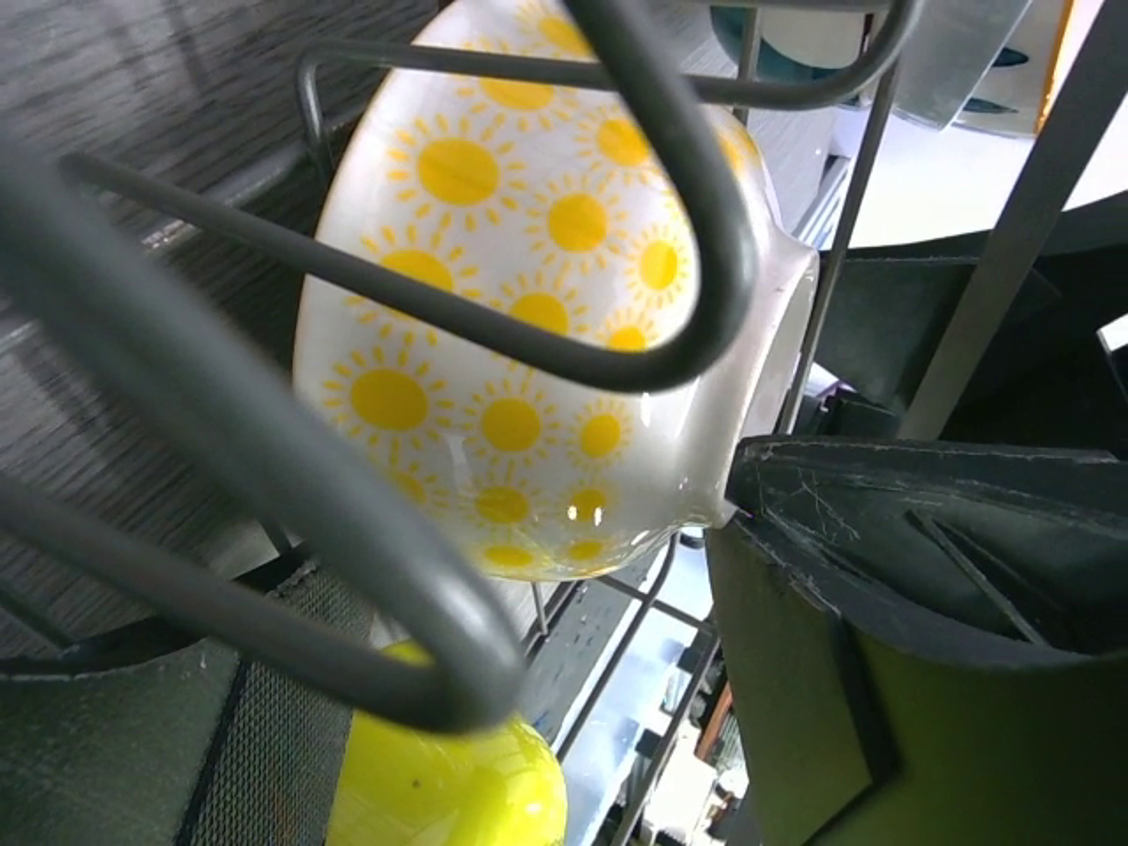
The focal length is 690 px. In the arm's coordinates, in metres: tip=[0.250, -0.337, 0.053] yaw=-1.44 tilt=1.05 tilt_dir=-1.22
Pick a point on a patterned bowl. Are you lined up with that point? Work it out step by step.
Patterned bowl: pixel (522, 198)
Where the gripper would land if lowered vertically: (393, 444)
Error right in the image ≈ -0.011 m, ignoring height (the point only appears right of the landing spot because of the viewpoint)
Error up in the image ≈ 0.073 m
Image right, in the arm's axes = (cos(yaw), sin(yaw)) = (cos(-1.44), sin(-1.44)) = (0.130, -0.991)
Image up, in the arm's axes = (-sin(yaw), cos(yaw)) = (0.991, 0.130)
Move = error right × image right + error up × image up = -0.011 × (0.130, -0.991) + 0.073 × (0.991, 0.130) = (0.071, 0.020) m
Target = tip + move = (0.250, -0.337) + (0.071, 0.020) = (0.321, -0.317) m
Distance to move = √(0.071² + 0.020²) = 0.074 m
Lined up (within 0.02 m)? 0.074 ≥ 0.02, so no
